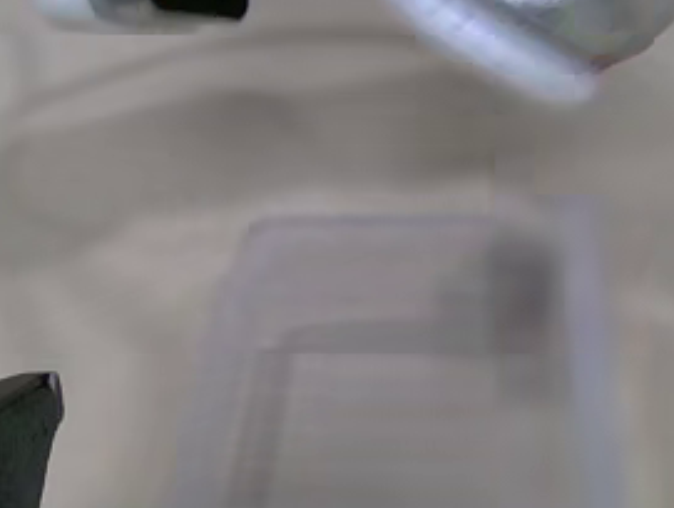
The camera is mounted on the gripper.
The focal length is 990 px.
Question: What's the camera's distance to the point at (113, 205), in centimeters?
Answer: Seen from the camera, the point at (113, 205) lies at a depth of 36.2 centimeters.

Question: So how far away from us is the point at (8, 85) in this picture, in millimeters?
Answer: Along the camera's viewing axis, the point at (8, 85) is 430 millimeters out.

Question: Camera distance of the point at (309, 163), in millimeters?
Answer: The z-distance from the camera to the point at (309, 163) is 367 millimeters.

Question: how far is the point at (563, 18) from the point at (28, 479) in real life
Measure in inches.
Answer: The point at (28, 479) and the point at (563, 18) are 4.4 inches apart.

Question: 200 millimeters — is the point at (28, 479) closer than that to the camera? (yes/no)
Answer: yes

